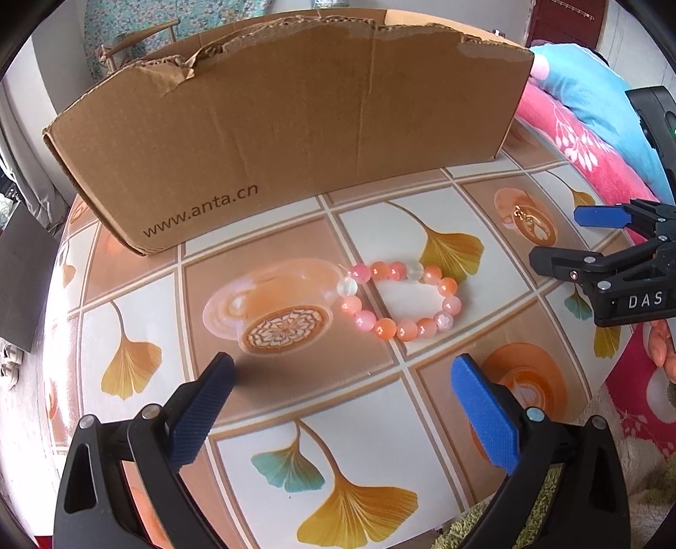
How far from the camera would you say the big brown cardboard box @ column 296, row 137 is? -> Estimated at 4.7 inches.
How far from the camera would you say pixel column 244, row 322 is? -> Estimated at 4.7 inches.
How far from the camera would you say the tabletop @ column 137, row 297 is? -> Estimated at 5.0 inches.
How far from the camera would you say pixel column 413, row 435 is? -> Estimated at 3.7 inches.
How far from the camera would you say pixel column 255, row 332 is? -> Estimated at 4.6 inches.
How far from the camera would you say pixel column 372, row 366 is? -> Estimated at 4.3 inches.
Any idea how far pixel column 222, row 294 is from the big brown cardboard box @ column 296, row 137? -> 3.5 inches or so.
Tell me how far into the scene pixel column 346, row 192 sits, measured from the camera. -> Its depth is about 6.4 inches.
